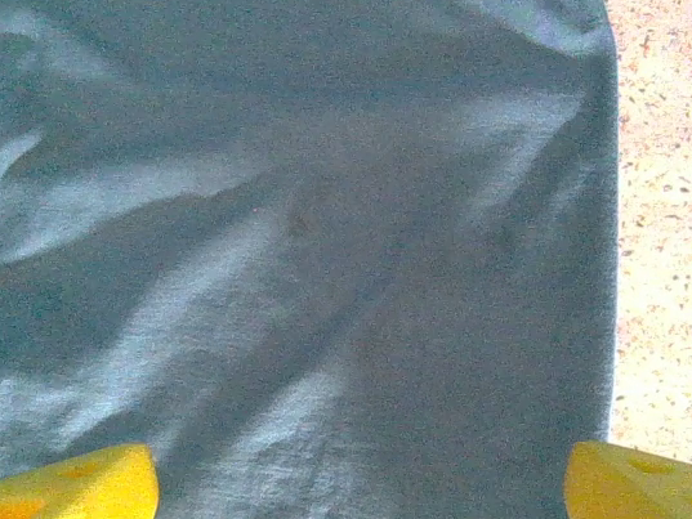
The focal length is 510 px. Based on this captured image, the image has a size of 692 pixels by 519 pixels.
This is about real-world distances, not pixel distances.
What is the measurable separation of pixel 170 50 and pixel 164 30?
0.011 metres

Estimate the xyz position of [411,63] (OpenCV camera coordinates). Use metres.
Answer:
(0.029, -0.086, 0.224)

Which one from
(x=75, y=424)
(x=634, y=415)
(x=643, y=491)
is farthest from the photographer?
(x=75, y=424)

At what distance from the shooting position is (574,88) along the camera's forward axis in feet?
0.699

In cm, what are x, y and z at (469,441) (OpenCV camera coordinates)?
(5.1, 7.5, 20.3)

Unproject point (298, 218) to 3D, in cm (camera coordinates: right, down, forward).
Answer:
(-2.1, -1.8, 22.3)

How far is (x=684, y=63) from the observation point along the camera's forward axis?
0.682ft

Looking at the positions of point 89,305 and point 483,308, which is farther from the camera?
point 89,305

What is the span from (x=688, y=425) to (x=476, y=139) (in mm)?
143

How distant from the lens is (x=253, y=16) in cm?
23.6

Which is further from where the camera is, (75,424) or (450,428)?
(75,424)

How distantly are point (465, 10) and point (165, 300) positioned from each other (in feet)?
0.604

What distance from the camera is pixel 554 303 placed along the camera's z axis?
20.5 centimetres

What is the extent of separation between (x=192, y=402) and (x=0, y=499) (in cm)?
15.3

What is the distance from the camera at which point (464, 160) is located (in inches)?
8.51

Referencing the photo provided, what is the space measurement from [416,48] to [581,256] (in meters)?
0.114

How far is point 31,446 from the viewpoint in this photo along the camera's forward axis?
0.736ft

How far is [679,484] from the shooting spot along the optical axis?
0.229 feet

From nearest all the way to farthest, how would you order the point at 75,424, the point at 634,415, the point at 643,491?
the point at 643,491, the point at 634,415, the point at 75,424

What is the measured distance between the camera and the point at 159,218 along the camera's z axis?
0.232 meters

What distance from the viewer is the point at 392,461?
20.6 centimetres

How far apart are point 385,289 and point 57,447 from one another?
164 millimetres

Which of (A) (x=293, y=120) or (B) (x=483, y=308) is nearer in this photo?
(B) (x=483, y=308)
